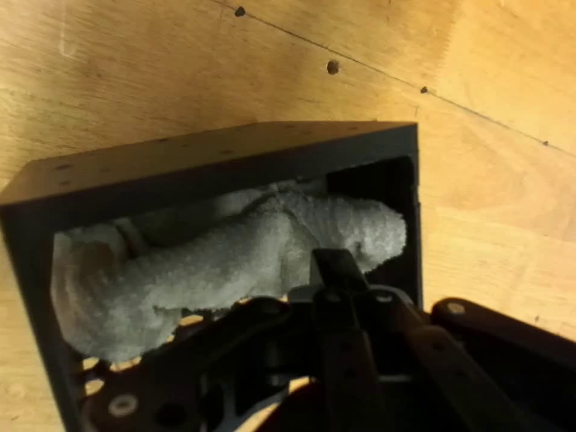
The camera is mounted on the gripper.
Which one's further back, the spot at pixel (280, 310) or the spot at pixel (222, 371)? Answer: spot at pixel (280, 310)
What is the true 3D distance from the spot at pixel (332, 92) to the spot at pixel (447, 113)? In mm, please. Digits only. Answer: 103
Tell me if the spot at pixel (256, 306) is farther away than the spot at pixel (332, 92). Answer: no
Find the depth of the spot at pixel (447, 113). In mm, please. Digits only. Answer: 341
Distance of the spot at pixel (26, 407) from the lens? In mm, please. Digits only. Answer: 242
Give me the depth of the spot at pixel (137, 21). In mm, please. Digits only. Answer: 229
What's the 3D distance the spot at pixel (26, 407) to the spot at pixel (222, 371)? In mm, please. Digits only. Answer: 213
